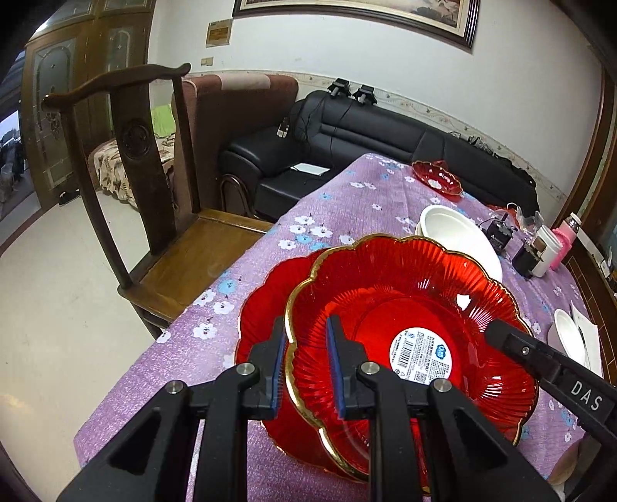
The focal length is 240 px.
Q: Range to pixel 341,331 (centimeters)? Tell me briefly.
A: Approximately 10.4 centimeters.
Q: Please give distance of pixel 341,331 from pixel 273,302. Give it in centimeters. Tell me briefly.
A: Approximately 8.4 centimeters.
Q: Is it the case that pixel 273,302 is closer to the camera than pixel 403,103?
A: yes
